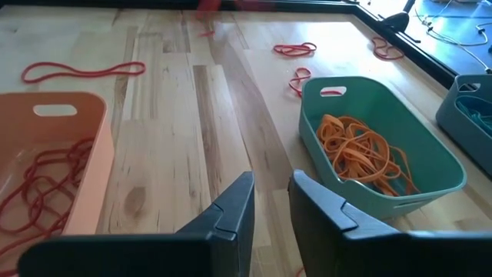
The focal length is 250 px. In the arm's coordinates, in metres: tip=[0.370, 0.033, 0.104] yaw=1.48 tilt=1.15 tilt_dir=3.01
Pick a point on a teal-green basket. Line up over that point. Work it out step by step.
Teal-green basket: pixel (367, 102)
Where the gripper would land: (251, 269)
Gap right in the image ≈ 0.137 m
Gap up in the image ≈ 0.177 m
Image right, in the arm's axes = (cos(yaw), sin(yaw)) = (cos(1.48), sin(1.48)) = (0.091, 0.996)
Image up, in the arm's axes = (-sin(yaw), cos(yaw)) = (-0.996, 0.091)
Move = gap right × image right + gap up × image up = 0.137 × (0.091, 0.996) + 0.177 × (-0.996, 0.091) = (-0.164, 0.153) m
Goal = tip + move = (0.370, 0.033) + (-0.164, 0.153) = (0.206, 0.186) m
Distance to move = √((-0.164)² + 0.153²) = 0.224 m
Already lined up (within 0.02 m)? 0.224 ≥ 0.02, so no
